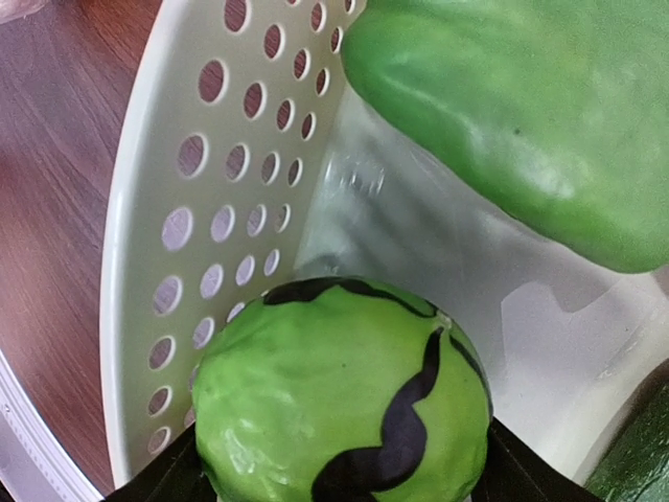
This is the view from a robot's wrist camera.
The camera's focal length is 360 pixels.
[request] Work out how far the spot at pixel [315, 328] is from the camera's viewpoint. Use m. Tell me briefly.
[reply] The camera is 0.067 m from the spot at pixel [315, 328].
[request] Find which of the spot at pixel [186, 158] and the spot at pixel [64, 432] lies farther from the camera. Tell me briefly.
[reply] Farther: the spot at pixel [64, 432]
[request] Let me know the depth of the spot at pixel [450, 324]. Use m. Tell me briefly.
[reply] 0.080 m from the camera.
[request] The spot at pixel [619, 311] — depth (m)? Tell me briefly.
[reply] The spot at pixel [619, 311] sits about 0.103 m away.
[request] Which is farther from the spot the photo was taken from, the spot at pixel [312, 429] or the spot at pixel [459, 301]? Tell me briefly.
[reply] the spot at pixel [459, 301]
